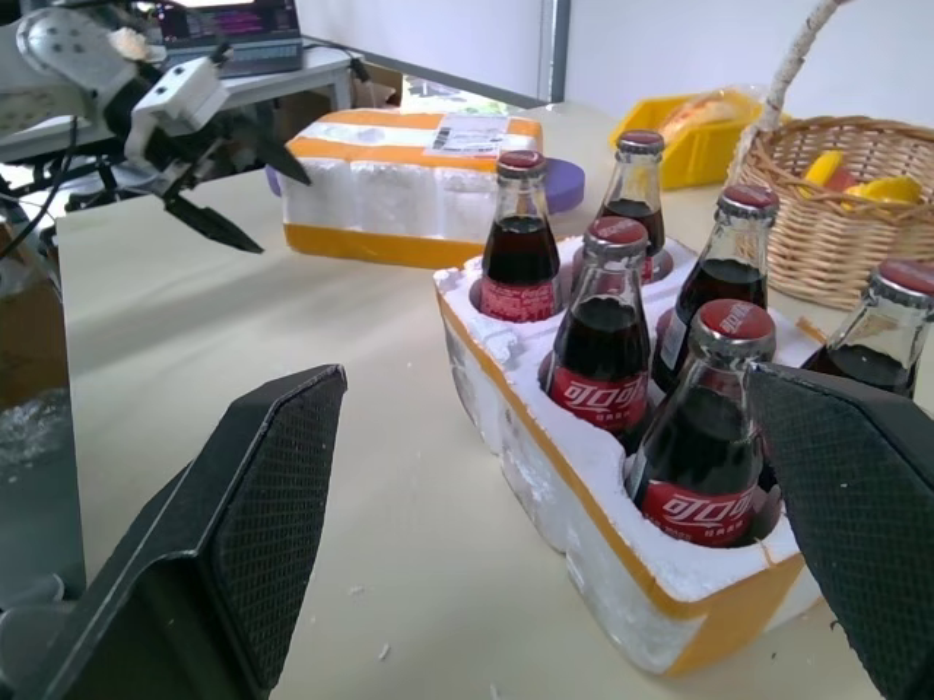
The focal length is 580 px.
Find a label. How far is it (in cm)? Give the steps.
Position in the image: (711, 521)
Opposite edges: (642, 511), (751, 517)
Size in the image = sqrt((751 - 642)**2 + (517 - 511)**2) = 109 px
Real size ~ 4.3 cm
Depth = focal length * real size / size in the image = 580 * 4.3 / 109 = 22.9 cm
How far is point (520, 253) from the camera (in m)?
0.32
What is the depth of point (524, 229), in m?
0.32
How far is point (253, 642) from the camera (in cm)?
6.3
